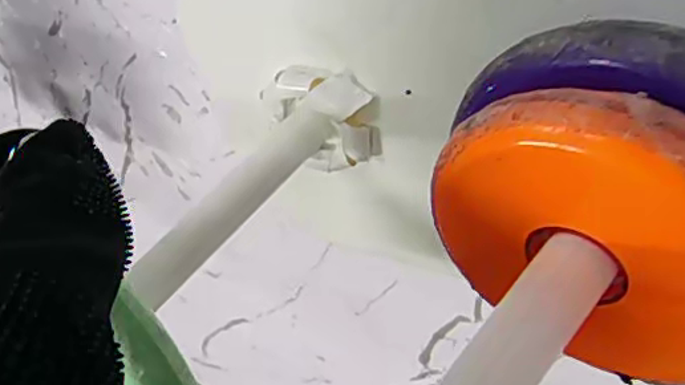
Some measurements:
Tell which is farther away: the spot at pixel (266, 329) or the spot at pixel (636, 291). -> The spot at pixel (266, 329).
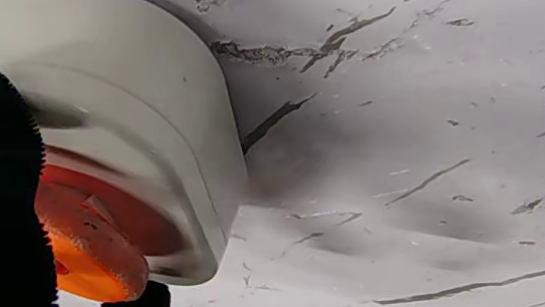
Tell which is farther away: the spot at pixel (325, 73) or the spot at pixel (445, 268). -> The spot at pixel (445, 268).
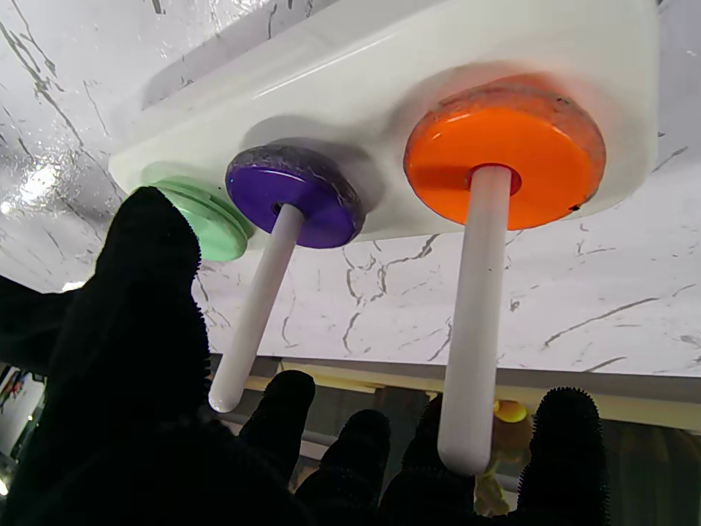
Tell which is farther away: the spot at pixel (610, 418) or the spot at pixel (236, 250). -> The spot at pixel (610, 418).
